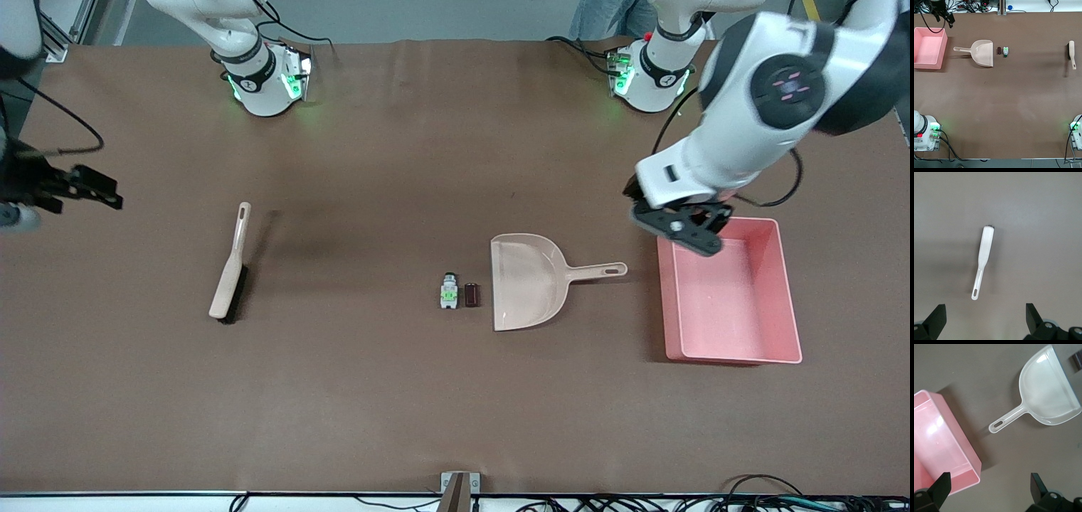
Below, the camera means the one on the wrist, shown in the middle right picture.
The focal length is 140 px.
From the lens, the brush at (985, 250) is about 0.505 m away.
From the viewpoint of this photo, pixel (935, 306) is 0.600 m away.
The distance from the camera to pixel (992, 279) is 0.576 m.
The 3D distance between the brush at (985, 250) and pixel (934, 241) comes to 0.217 m.
